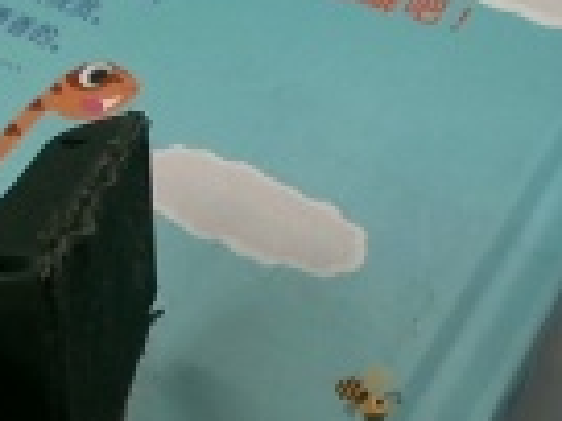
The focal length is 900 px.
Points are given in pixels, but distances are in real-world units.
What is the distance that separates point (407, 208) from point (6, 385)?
61mm

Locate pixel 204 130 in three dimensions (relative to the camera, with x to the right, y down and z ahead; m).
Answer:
(-0.012, -0.012, 0.137)

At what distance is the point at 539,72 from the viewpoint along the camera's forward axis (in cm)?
13.2

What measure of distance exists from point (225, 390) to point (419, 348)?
0.072ft

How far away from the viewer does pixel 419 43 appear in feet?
0.47

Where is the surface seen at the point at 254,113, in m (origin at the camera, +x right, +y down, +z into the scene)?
(-0.004, -0.015, 0.139)

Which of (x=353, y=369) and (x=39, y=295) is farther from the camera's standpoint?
(x=353, y=369)

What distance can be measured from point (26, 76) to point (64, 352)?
10.3 cm

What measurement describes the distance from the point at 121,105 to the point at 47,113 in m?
0.01

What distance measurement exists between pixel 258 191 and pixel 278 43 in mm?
37

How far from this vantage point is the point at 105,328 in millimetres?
79

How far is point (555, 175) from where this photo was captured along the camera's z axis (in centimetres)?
11.6

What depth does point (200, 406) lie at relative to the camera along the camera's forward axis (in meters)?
0.10

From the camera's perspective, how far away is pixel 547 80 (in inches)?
5.11

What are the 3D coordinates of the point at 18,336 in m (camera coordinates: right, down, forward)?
(-0.020, 0.009, 0.069)

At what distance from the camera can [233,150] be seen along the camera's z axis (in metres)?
0.13

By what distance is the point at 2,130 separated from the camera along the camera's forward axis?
0.15 m

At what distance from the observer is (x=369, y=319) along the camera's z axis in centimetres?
10.4
